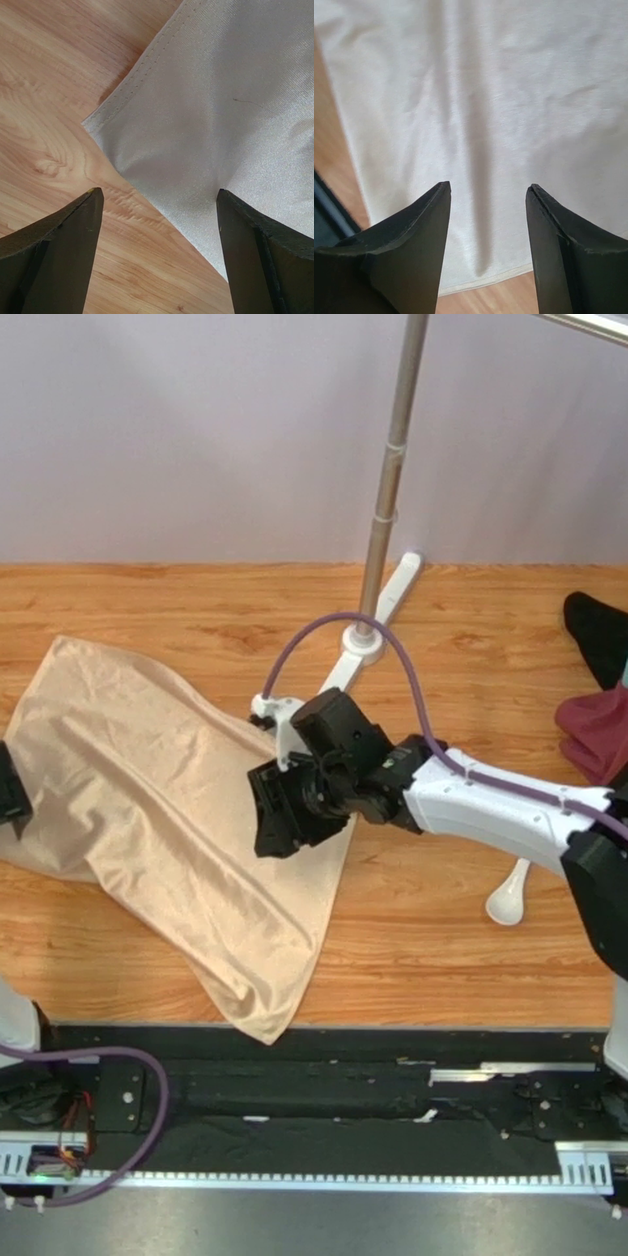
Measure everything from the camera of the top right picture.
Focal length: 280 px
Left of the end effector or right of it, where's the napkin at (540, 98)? right
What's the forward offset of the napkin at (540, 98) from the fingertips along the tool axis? approx. 7.4 cm
